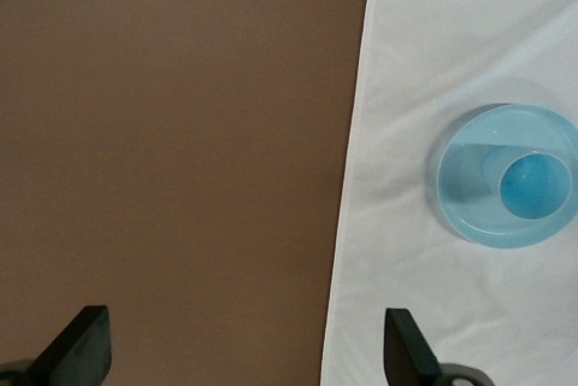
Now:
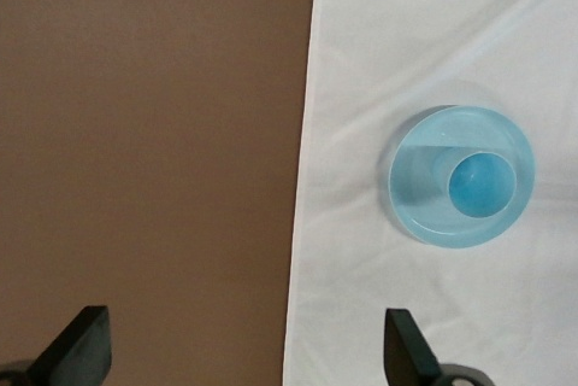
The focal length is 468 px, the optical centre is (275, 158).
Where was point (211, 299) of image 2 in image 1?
[254, 287]
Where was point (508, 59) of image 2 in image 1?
[568, 57]
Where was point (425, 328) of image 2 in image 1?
[465, 327]
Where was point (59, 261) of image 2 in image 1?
[111, 243]
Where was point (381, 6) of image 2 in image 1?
[436, 1]
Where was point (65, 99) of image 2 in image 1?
[121, 88]
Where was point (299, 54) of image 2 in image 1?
[351, 48]
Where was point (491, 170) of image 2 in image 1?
[545, 171]
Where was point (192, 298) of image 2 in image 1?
[236, 285]
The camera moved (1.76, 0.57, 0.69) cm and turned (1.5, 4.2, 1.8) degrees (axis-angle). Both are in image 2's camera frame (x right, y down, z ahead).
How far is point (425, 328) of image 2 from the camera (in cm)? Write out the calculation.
Match in image 1: (465, 327)
Lens distortion: small
Corrected for the turn = (465, 327) rotated by (-1.5, -4.2, -1.8) degrees = (433, 331)
Shift in x = 433 - 425 = 8 px, too small to triangulate
Depth by eye ≈ 64.2 cm
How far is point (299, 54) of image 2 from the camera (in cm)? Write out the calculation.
Match in image 1: (351, 48)
Lens distortion: small
Corrected for the turn = (351, 48) rotated by (-1.5, -4.2, -1.8) degrees = (313, 60)
Shift in x = 313 - 299 = 14 px
Pixels from centre = 313 - 275 = 38 px
Depth = (focal length * move right - pixels from centre * move ahead) / shift = (468 * 1.76 - 38 * 0.69) / 14 = (823.68 - 26.22) / 14 = 797.46 / 14 = 57.0 cm
